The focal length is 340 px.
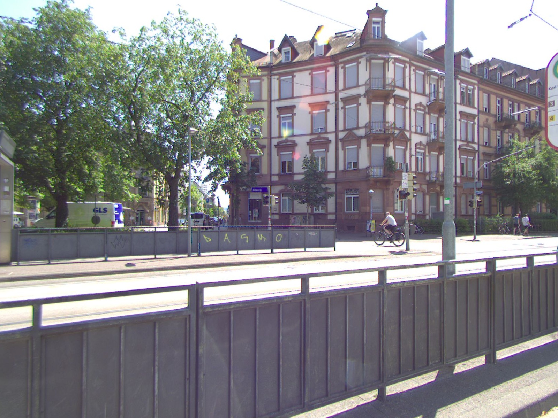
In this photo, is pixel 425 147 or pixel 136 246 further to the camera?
pixel 425 147

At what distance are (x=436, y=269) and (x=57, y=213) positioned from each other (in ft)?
68.2

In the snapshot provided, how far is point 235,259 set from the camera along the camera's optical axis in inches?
407

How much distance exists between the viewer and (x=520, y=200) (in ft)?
107

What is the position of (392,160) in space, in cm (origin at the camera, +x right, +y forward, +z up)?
(961, 2911, 395)

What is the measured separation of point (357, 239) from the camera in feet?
70.6

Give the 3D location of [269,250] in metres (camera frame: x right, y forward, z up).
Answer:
(-0.36, 13.06, -1.51)

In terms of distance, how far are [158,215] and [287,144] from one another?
47364 millimetres

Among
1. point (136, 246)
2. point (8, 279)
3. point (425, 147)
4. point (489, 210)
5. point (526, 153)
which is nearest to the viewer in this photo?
point (8, 279)

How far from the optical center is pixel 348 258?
466 inches

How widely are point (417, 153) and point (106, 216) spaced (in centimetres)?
2749

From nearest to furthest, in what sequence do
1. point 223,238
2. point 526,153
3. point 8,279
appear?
point 8,279, point 223,238, point 526,153

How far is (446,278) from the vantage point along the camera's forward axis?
315 inches

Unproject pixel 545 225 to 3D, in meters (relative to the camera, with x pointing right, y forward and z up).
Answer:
(26.73, 34.53, -1.63)

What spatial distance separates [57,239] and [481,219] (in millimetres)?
32088

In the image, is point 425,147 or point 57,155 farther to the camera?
point 425,147

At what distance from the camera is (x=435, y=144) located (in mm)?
33862

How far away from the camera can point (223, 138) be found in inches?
655

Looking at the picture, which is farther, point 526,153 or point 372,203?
point 526,153

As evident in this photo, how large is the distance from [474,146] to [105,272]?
39.0 m

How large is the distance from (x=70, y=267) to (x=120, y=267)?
1.13m

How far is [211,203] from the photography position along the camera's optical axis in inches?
1259

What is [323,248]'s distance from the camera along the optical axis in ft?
45.5
